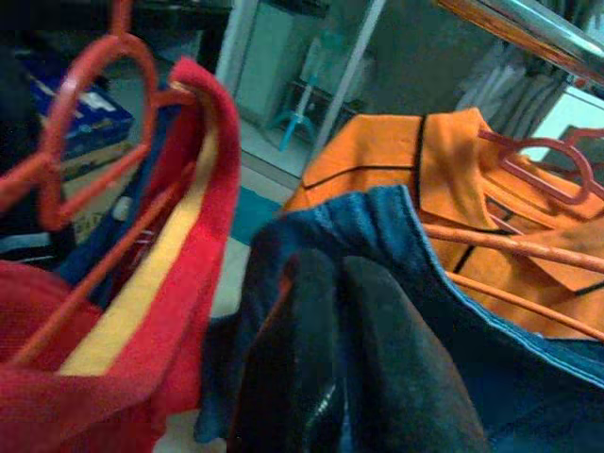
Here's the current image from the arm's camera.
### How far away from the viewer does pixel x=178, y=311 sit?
206 mm

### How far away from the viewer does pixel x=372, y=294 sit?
72 mm

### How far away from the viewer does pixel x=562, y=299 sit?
336 mm

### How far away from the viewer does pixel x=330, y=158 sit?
389 mm

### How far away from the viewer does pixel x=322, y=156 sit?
395 mm

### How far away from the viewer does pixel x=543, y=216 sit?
331 mm

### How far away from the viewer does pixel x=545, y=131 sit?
944 mm

